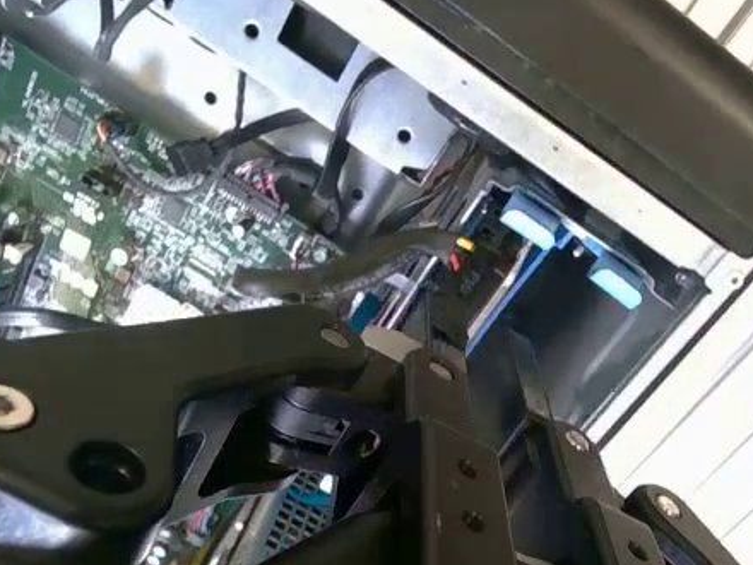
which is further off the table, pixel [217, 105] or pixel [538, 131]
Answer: Pixel [538, 131]
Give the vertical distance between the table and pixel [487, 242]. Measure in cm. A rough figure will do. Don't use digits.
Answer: Fifteen centimetres
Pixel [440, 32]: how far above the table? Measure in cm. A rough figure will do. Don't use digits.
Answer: Seventeen centimetres
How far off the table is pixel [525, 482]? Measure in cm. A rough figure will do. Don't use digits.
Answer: Twenty-five centimetres
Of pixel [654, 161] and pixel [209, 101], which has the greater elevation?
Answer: Pixel [654, 161]
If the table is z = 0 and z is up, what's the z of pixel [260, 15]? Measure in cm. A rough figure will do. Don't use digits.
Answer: Nine centimetres
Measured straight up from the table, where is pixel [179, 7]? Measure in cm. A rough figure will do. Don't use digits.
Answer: Nine centimetres
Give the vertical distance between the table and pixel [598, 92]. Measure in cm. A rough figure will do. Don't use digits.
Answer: Seventeen centimetres
